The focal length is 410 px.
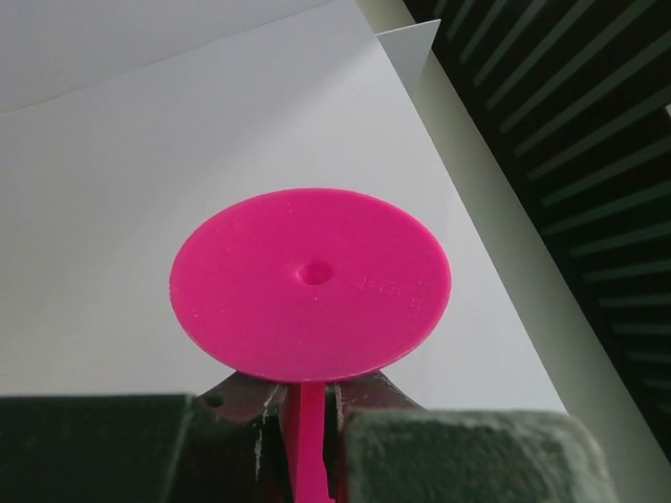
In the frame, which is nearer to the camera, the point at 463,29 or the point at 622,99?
the point at 622,99

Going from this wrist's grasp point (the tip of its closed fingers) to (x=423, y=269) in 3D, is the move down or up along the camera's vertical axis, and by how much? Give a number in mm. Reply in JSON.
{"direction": "up", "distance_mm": 21}

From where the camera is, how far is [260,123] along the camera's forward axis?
2.258ft

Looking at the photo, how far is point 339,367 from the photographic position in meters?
0.089

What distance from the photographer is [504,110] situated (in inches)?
84.19

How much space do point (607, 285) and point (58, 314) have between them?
7.555 ft

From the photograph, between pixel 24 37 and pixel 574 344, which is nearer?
pixel 24 37

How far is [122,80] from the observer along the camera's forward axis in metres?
0.682

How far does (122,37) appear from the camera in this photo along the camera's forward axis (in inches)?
24.07

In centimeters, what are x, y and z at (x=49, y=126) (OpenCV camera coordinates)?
(-46.8, -20.7, 64.9)

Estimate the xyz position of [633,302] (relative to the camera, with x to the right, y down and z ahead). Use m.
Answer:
(1.424, 0.230, 1.958)

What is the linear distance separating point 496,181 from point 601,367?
112.8cm

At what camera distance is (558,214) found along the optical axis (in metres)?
2.131

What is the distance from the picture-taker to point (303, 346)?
93mm

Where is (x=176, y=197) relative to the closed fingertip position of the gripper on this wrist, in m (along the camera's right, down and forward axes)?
(-0.251, -0.116, 0.495)

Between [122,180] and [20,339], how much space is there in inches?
10.56

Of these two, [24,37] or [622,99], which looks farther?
[622,99]

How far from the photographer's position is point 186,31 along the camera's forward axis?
65.9cm

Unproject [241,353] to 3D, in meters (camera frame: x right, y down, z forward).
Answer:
(-0.022, 0.022, 0.091)

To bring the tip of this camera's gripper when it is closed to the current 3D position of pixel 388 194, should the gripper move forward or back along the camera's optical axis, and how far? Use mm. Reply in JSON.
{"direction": "forward", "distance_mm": 543}

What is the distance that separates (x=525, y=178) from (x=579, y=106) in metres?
0.503

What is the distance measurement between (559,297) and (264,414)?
241.4 cm

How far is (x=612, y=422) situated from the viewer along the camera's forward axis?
2.081m

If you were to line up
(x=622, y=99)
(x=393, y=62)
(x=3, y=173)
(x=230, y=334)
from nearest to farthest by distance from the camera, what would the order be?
(x=230, y=334) < (x=3, y=173) < (x=393, y=62) < (x=622, y=99)

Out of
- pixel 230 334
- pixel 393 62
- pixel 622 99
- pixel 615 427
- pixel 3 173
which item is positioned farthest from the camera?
pixel 615 427

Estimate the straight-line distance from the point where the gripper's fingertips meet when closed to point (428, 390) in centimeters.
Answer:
57.9

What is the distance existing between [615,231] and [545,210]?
0.380m
